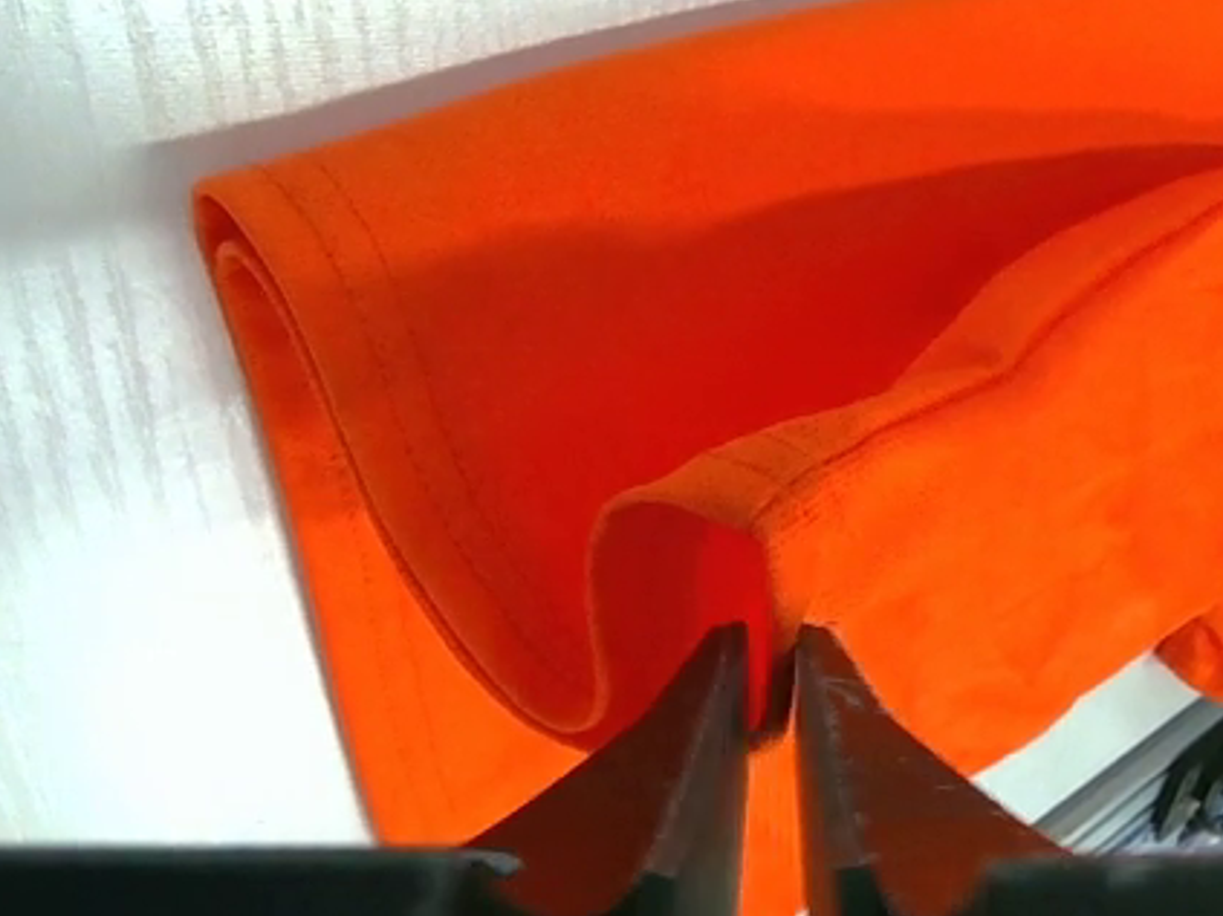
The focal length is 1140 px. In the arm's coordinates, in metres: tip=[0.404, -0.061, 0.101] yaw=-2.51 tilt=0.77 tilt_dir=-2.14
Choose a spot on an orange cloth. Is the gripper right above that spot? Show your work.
Orange cloth: pixel (518, 319)
Spot straight below the gripper: (686, 587)
Offset right in the image ≈ 0.009 m (measured parallel to the ground, though from here the point appears left of the landing spot)
Offset up in the image ≈ 0.019 m
Image right, in the arm's axes = (cos(yaw), sin(yaw)) = (cos(-2.51), sin(-2.51)) = (-0.807, -0.590)
Image up, in the arm's axes = (-sin(yaw), cos(yaw)) = (0.590, -0.807)
Move = offset right × image right + offset up × image up = 0.009 × (-0.807, -0.590) + 0.019 × (0.590, -0.807) = (0.004, -0.021) m
Target = tip + move = (0.404, -0.061) + (0.004, -0.021) = (0.408, -0.082) m
Length of the move = √(0.004² + (-0.021)²) = 0.021 m
Lined up (within 0.02 m)? 0.021 ≥ 0.02, so no
